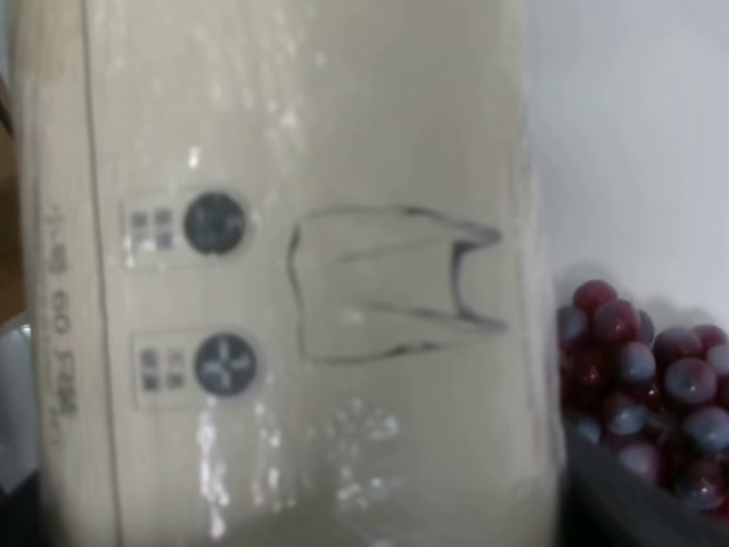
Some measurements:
Q1. How far away does the spot at (620, 372) sit from the point where this was shot? Tell me briefly.
A1. The spot at (620, 372) sits about 28.6 cm away.

Q2. What's the camera depth reading for the spot at (671, 398)? Tell me briefly.
A2. Around 27.9 cm.

Q3. closer one? the spot at (640, 117) / the spot at (699, 496)
Tell me briefly.
A3. The spot at (699, 496).

